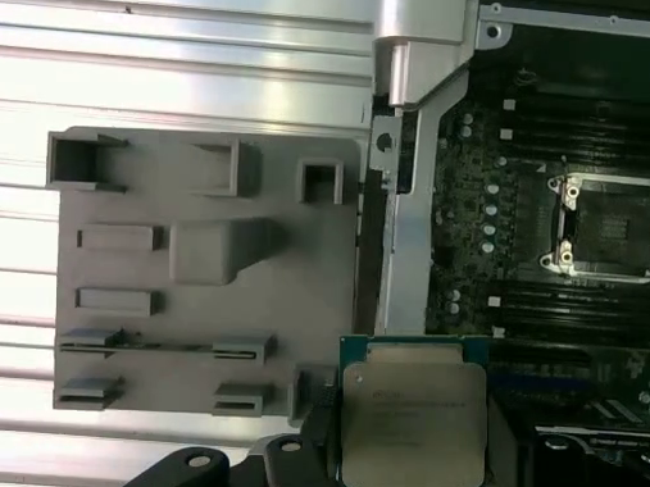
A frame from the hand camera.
Operator: width check, the grey parts tray vs 10 cm: is it wider
Robot: Yep
Operator: How far is the grey parts tray from me, looking through this camera, in centimetres?
Robot: 23.4 cm
